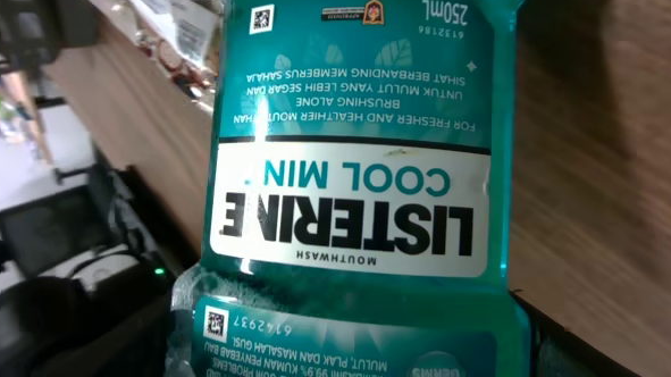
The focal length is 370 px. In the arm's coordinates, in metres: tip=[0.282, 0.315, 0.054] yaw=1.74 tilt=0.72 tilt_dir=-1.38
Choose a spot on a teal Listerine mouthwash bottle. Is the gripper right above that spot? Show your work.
Teal Listerine mouthwash bottle: at (358, 173)
Where the gripper would land: (457, 209)
Offset right in the picture: about 0.007 m (as if seen from straight overhead; perspective puts the point's pixel left of the landing spot)
Offset up in the picture: about 0.042 m
Picture right, in the arm's axes = (cos(yaw), sin(yaw)) = (cos(1.74), sin(1.74)) = (-0.168, 0.986)
Picture up, in the arm's axes = (-sin(yaw), cos(yaw)) = (-0.986, -0.168)
Move = offset right * picture right + offset up * picture up = 0.007 * (-0.168, 0.986) + 0.042 * (-0.986, -0.168) = (-0.043, 0.000) m
Goal = tip + move = (0.282, 0.315) + (-0.043, 0.000) = (0.239, 0.315) m
Length of the move = sqrt((-0.043)^2 + 0.000^2) = 0.043 m
Lined up (within 0.02 m)? 0.043 >= 0.02, so no
